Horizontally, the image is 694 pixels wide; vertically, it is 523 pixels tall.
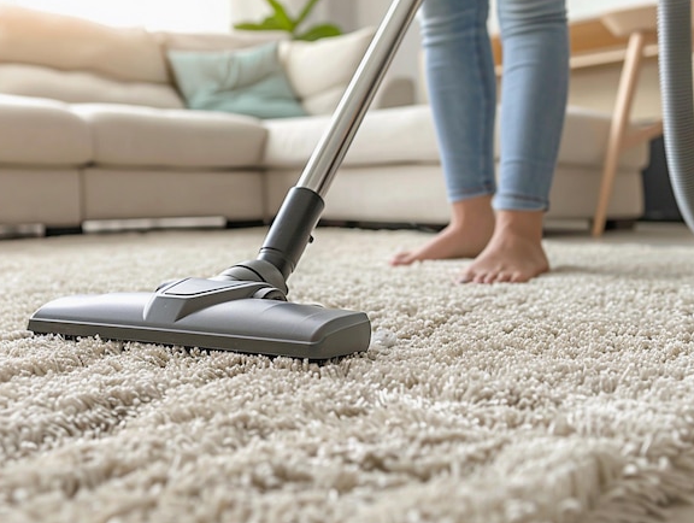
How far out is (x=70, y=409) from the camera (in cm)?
46

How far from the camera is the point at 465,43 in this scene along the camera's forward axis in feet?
4.36

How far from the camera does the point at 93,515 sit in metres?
0.32

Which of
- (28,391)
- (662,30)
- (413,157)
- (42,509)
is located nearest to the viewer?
(42,509)

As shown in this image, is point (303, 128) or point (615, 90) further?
point (615, 90)

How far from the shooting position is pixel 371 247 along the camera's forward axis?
1.77 m

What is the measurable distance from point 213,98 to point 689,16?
2.24m

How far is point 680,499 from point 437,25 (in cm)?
105

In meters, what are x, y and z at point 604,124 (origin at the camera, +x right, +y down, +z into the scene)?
(0.73, -0.39, 2.37)

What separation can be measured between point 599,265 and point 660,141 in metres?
1.97

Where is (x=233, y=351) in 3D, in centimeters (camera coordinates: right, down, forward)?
(-8, 6, 60)

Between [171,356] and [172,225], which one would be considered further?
[172,225]

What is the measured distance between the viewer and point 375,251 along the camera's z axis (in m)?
1.68

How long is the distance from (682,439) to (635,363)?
0.16 m

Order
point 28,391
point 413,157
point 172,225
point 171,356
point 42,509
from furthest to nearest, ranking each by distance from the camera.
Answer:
point 172,225, point 413,157, point 171,356, point 28,391, point 42,509

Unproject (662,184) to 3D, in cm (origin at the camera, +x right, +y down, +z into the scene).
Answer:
(118, -29, 312)

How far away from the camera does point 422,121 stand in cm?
225

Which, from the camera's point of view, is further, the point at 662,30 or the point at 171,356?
the point at 662,30

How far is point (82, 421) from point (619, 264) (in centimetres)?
111

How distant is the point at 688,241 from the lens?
6.90 ft

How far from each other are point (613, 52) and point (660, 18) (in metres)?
2.32

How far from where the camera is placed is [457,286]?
1053mm

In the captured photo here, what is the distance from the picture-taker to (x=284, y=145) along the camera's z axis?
2.63 metres
